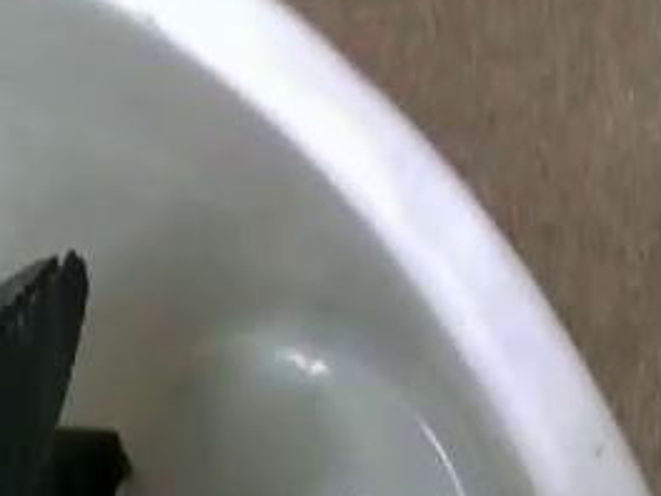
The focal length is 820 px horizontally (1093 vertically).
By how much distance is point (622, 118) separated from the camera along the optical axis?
35.7 centimetres

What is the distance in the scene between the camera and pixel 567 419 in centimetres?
8.9

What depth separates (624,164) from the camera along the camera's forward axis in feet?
1.163

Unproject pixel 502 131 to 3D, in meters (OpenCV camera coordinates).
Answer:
(0.077, -0.039, 0.368)

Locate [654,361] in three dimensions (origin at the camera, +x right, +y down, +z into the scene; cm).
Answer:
(13.7, 3.6, 34.3)

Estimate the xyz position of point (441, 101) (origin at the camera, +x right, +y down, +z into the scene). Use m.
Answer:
(0.051, -0.050, 0.375)

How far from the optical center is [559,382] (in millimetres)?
89

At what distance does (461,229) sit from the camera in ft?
0.308

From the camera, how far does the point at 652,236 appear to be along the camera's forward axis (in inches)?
13.75

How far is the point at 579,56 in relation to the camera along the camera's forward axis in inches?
14.30

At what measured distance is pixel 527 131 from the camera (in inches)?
14.39

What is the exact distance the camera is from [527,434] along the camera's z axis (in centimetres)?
9.0

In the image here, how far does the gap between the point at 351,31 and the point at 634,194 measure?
0.140 m
